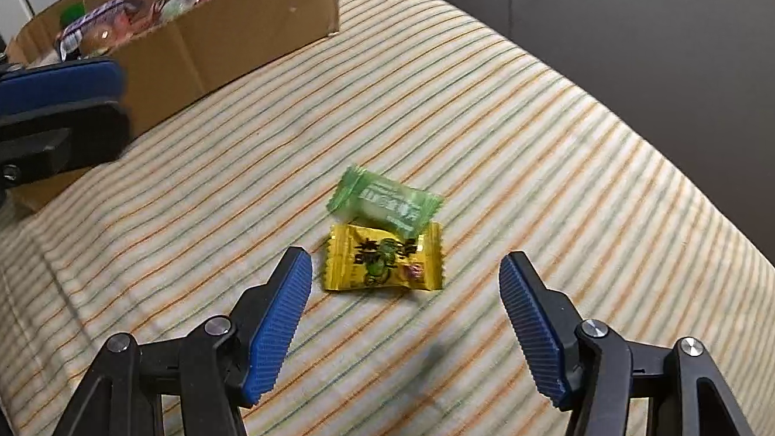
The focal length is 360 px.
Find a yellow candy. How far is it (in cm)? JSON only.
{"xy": [365, 257], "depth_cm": 14.0}
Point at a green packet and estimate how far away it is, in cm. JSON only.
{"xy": [369, 199], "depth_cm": 15.5}
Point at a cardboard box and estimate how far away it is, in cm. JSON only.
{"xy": [281, 9], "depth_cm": 18.7}
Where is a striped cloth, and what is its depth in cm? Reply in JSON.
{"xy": [405, 429], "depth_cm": 10.8}
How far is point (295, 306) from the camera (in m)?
0.101
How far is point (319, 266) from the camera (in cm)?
14.4
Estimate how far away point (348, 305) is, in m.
0.135
